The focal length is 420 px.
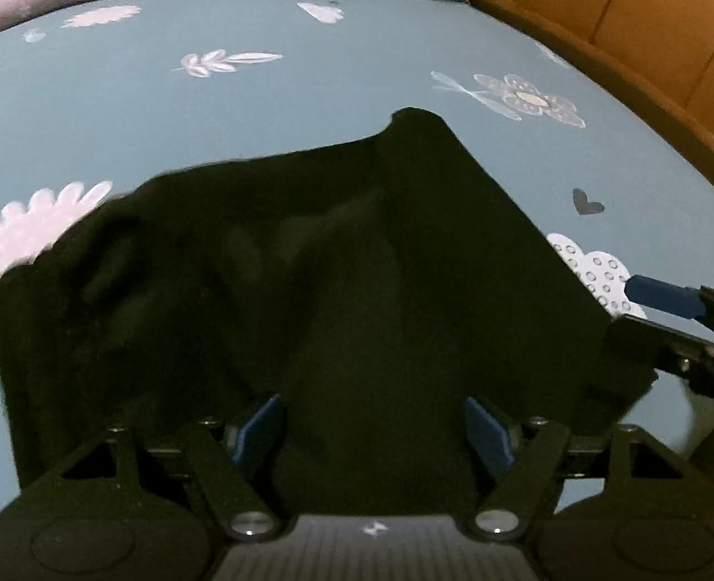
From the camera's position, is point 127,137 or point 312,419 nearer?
point 312,419

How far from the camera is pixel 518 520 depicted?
6.0cm

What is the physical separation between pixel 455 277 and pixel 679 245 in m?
0.306

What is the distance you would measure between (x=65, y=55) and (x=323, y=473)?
60.2 cm

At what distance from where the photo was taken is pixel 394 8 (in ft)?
2.266

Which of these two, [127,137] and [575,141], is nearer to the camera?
[127,137]

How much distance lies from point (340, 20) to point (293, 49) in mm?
188

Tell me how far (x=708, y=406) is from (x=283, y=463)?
0.937 feet

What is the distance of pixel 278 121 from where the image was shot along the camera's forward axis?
323mm

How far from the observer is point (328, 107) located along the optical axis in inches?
13.87

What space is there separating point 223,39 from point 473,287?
0.457 meters

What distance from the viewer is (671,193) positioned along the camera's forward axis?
1.349ft

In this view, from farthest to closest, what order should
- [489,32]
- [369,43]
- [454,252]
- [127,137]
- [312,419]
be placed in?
[489,32]
[369,43]
[127,137]
[454,252]
[312,419]

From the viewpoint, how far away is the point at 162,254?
0.166m

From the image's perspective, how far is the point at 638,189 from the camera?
38.7cm

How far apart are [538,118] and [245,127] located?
1.141 feet

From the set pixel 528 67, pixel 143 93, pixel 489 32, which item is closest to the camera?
pixel 143 93

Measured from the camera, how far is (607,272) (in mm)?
278

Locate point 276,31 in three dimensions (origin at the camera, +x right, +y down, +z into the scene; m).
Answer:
(-0.114, -0.354, 0.484)

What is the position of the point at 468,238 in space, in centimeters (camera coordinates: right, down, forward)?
(6.7, -3.2, 24.5)

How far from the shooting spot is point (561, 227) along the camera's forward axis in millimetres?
301

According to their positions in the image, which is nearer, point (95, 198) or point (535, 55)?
point (95, 198)

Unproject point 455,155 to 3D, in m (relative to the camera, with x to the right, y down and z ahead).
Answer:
(0.074, -0.103, 0.299)
